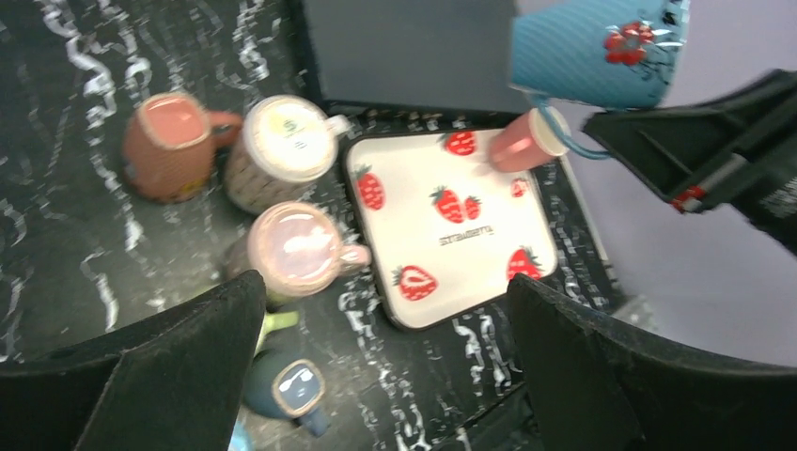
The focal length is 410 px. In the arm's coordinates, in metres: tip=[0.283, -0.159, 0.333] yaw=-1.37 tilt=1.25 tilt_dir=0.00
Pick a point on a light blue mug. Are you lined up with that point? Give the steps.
Light blue mug: at (596, 47)
Spot straight below the gripper: (224, 329)
Offset right in the image ≈ 0.150 m
Offset up in the image ≈ 0.166 m
Image right, in the arm's axes = (cos(yaw), sin(yaw)) = (cos(-1.37), sin(-1.37)) = (0.199, -0.980)
Image up, in the arm's axes = (-sin(yaw), cos(yaw)) = (0.980, 0.199)
Move = offset right × image right + offset up × image up = 0.150 × (0.199, -0.980) + 0.166 × (0.980, 0.199) = (0.193, -0.114) m
Goal = tip + move = (0.283, -0.159) + (0.193, -0.114) = (0.476, -0.273) m
Distance to move = √(0.193² + (-0.114)²) = 0.224 m
Lined up (within 0.02 m)? 0.224 ≥ 0.02, so no
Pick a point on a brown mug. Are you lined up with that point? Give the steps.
Brown mug: at (173, 141)
Spot straight below the gripper: (224, 329)
Offset right in the image ≈ -0.076 m
Offset up in the image ≈ 0.140 m
Image right, in the arm's axes = (cos(yaw), sin(yaw)) = (cos(-1.37), sin(-1.37)) = (0.199, -0.980)
Image up, in the arm's axes = (-sin(yaw), cos(yaw)) = (0.980, 0.199)
Move = offset right × image right + offset up × image up = -0.076 × (0.199, -0.980) + 0.140 × (0.980, 0.199) = (0.122, 0.102) m
Goal = tip + move = (0.283, -0.159) + (0.122, 0.102) = (0.405, -0.057) m
Distance to move = √(0.122² + 0.102²) = 0.159 m
Lined up (within 0.02 m)? 0.159 ≥ 0.02, so no
